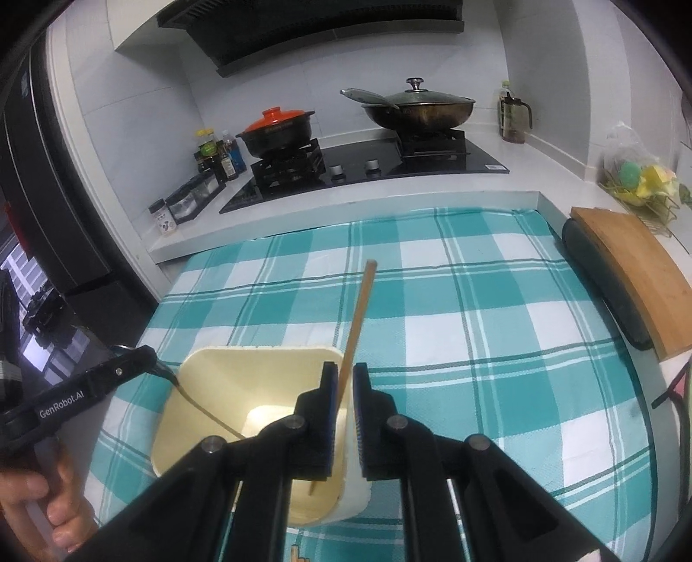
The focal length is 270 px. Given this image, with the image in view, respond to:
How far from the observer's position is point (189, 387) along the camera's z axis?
204 millimetres

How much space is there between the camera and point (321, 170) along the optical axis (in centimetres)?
68.0

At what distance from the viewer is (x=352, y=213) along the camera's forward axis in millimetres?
516

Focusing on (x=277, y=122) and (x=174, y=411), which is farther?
(x=277, y=122)

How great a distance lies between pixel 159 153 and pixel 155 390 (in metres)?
0.762

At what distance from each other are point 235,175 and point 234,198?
32.1cm

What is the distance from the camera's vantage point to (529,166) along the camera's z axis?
0.499 m

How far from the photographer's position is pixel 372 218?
0.518 m

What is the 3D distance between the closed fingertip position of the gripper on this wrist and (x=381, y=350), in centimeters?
19.7

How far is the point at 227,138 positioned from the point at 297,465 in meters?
1.127

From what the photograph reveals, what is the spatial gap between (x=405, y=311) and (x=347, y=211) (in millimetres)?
262

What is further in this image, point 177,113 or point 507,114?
point 177,113

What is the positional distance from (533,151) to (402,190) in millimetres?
560

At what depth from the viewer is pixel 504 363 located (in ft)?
0.858

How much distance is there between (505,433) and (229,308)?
44.9cm

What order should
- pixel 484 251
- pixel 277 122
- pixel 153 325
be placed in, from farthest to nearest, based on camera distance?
pixel 277 122, pixel 153 325, pixel 484 251

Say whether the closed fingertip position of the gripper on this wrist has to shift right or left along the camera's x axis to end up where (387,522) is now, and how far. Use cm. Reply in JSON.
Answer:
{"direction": "right", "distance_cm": 4.2}

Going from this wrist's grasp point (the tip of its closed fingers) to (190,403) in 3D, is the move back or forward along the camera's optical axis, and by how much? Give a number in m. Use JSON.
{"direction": "forward", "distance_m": 0.072}

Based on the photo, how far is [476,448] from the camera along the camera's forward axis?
2.42 inches

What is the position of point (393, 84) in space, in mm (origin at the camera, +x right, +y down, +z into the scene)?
(188, -776, 718)

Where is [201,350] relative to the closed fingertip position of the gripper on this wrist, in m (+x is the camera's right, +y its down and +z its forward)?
(-0.128, 0.010, 0.085)

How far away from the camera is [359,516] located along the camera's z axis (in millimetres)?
188

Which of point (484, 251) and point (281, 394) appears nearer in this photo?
point (281, 394)

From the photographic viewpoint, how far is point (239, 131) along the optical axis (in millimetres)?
879

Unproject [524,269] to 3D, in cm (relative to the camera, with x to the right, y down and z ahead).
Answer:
(29.2, -4.7, 34.8)

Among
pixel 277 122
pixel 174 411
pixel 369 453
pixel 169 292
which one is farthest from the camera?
pixel 277 122

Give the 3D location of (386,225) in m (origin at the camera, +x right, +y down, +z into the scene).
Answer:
(0.089, -0.143, 0.501)
